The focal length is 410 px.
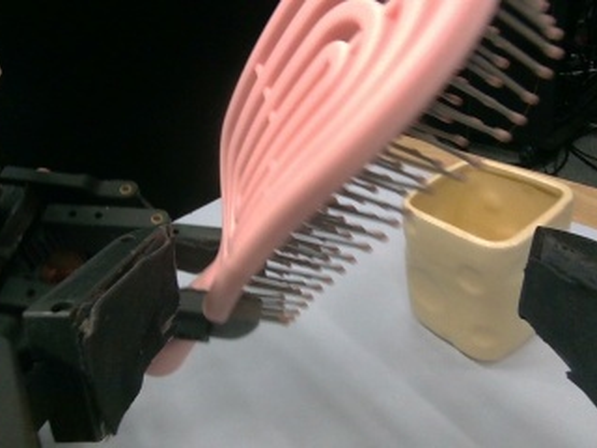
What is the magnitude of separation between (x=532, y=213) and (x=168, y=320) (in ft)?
0.848

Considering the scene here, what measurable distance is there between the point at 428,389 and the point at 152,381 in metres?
0.215

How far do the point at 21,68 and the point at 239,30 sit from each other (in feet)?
1.671

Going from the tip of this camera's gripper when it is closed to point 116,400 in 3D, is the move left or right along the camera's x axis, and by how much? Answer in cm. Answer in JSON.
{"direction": "left", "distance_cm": 4.2}

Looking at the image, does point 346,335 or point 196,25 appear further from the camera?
point 196,25

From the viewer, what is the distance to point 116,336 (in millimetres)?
68

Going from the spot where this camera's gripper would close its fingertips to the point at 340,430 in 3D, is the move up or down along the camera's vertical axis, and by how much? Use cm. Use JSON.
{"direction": "down", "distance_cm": 12.9}

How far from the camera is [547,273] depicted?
0.083 m

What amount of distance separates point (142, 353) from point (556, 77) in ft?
5.616

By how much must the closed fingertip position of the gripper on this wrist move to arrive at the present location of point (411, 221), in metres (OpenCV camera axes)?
(0.061, -0.008, 0.146)

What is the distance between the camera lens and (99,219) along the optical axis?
164mm

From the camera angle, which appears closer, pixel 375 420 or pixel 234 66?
pixel 375 420

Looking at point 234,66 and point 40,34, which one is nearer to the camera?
point 40,34

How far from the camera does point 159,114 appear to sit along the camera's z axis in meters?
1.052

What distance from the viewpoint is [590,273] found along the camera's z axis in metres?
0.072

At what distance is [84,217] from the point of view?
16.3cm

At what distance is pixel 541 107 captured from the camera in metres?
1.398

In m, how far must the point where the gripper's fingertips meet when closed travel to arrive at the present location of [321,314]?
0.248

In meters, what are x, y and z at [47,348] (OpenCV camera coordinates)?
(-0.038, 0.019, 0.061)

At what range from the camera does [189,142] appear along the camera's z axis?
1131 millimetres

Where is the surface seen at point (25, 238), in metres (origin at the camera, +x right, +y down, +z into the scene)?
(-0.106, 0.005, 0.159)

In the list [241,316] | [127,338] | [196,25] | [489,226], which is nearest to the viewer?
[127,338]

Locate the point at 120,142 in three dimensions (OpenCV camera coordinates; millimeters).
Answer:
(-450, -205, 1032)

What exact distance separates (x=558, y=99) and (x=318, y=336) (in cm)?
155.8

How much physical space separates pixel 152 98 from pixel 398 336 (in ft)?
3.055

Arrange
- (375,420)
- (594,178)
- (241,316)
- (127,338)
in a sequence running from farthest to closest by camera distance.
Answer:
(594,178) → (375,420) → (241,316) → (127,338)

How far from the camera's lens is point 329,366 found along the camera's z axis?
1.005 feet
